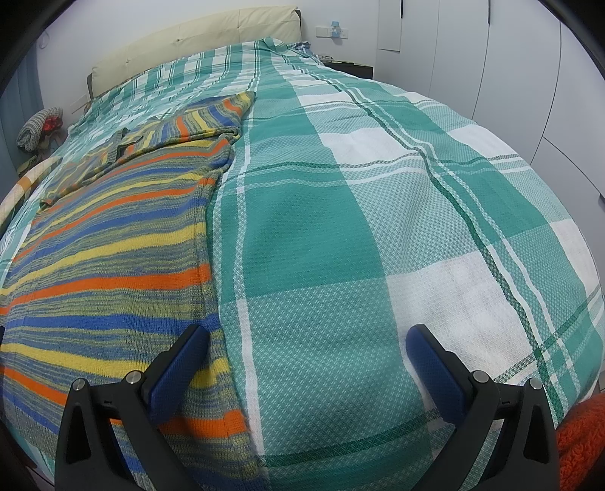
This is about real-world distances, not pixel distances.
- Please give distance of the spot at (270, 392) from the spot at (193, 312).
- As the crow flies, the spot at (270, 392) to the spot at (193, 312) is 2.0 inches.
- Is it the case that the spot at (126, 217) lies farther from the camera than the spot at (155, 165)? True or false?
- False.
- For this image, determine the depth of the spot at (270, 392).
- The spot at (270, 392) lies at roughly 3.0 inches from the camera.
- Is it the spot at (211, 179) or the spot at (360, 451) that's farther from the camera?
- Of the spot at (211, 179) and the spot at (360, 451), the one farther from the camera is the spot at (211, 179).
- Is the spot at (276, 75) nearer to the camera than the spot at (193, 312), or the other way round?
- For the spot at (193, 312) versus the spot at (276, 75), closer to the camera is the spot at (193, 312).
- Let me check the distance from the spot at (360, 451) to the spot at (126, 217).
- A string stretched from the spot at (360, 451) to the spot at (126, 217) would measure 7.9 inches.
